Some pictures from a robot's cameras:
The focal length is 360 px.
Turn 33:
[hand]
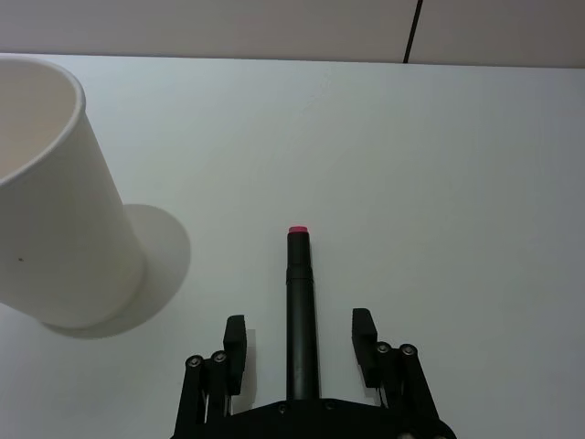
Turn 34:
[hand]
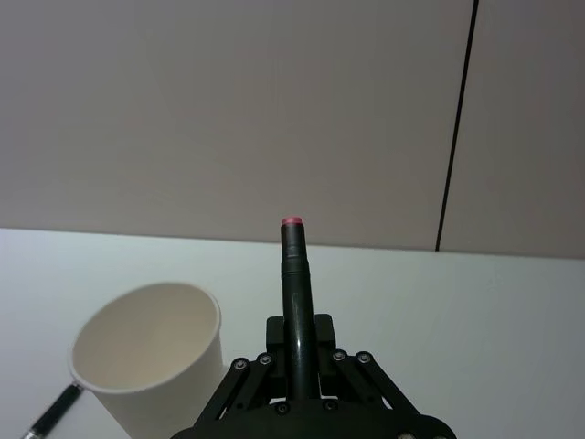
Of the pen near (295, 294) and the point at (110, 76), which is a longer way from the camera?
the point at (110, 76)

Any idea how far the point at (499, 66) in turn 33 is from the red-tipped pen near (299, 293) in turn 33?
323 mm

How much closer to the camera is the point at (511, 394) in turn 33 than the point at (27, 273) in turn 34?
275 mm

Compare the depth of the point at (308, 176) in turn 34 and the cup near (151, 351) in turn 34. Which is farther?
the point at (308, 176) in turn 34

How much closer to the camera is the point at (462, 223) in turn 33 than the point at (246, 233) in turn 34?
233 mm

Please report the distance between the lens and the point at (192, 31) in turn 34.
364 mm

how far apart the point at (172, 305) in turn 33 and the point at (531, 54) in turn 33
392 mm

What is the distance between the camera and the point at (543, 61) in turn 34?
320 mm

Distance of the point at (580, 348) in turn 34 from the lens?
325 mm

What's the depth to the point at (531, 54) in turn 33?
345 mm

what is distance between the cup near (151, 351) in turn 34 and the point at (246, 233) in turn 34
237 mm

